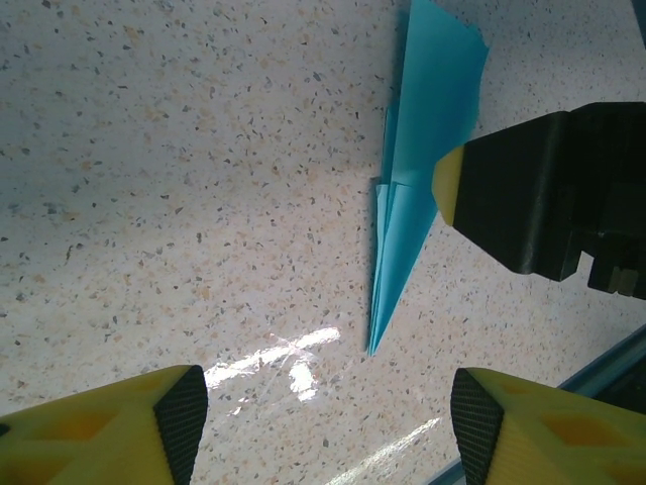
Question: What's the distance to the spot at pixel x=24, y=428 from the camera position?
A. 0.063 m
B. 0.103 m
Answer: A

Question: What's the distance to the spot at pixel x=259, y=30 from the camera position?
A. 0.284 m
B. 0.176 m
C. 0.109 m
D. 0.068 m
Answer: B

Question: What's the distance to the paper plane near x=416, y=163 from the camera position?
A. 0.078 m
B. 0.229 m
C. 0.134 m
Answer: B

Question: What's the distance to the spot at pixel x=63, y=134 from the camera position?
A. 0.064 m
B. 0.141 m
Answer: B

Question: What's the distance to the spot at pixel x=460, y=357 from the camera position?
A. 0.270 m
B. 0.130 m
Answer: A

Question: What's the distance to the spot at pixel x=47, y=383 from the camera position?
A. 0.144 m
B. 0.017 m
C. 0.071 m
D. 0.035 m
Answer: A

